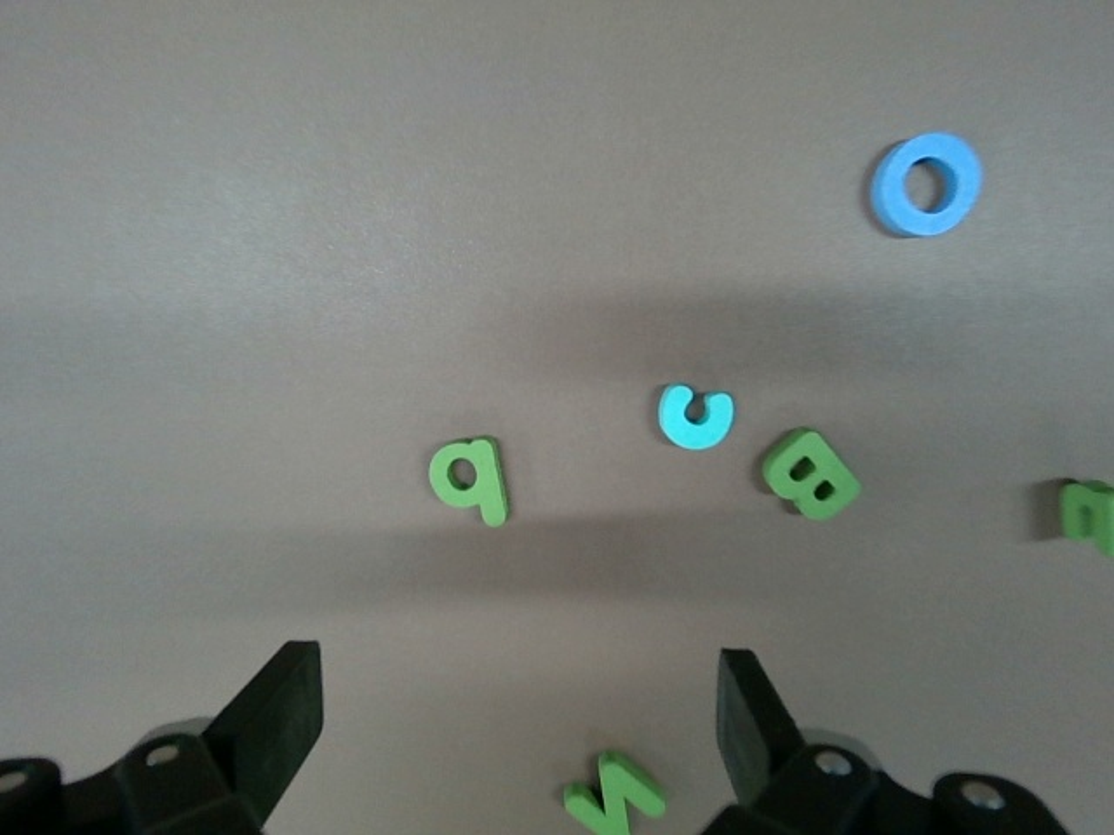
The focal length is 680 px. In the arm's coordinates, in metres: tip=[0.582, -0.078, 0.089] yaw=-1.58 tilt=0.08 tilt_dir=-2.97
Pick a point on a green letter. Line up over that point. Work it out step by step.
Green letter: at (484, 494)
Where the gripper would land: (531, 552)
Gap right in the picture: about -0.015 m
Gap up in the picture: about 0.025 m
Picture right, in the arm's axes = (cos(yaw), sin(yaw)) = (cos(-1.58), sin(-1.58)) = (-0.009, -1.000)
Picture up, in the arm's axes = (-sin(yaw), cos(yaw)) = (1.000, -0.009)
Move = gap right * picture right + gap up * picture up = -0.015 * (-0.009, -1.000) + 0.025 * (1.000, -0.009) = (0.025, 0.015) m
Goal = tip + move = (0.582, -0.078) + (0.025, 0.015) = (0.607, -0.063) m
Distance to move = sqrt(0.025^2 + 0.015^2) = 0.029 m
Lined up before moving (within 0.02 m)? 0.029 >= 0.02, so no
